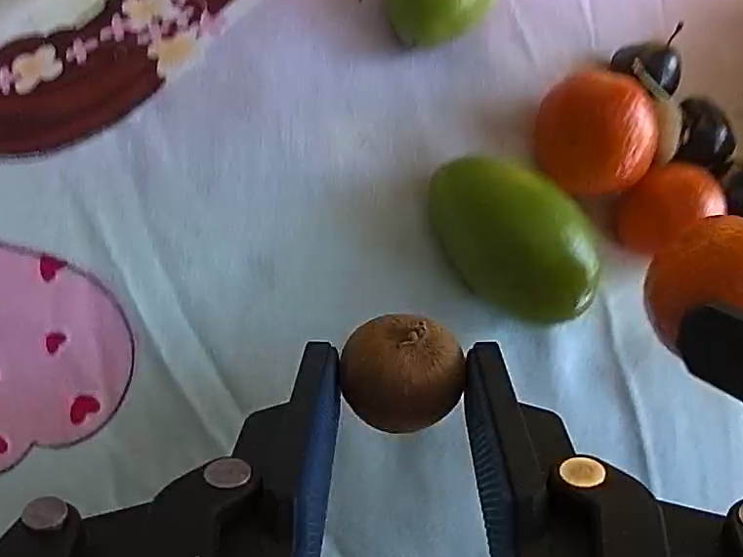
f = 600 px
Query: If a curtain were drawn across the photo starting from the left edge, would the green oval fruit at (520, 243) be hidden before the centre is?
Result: no
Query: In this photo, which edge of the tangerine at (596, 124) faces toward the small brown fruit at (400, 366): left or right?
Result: left
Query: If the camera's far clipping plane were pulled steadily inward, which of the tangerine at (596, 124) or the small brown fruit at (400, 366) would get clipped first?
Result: the tangerine
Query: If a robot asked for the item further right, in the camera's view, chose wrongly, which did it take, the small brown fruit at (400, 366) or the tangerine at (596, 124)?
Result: the small brown fruit
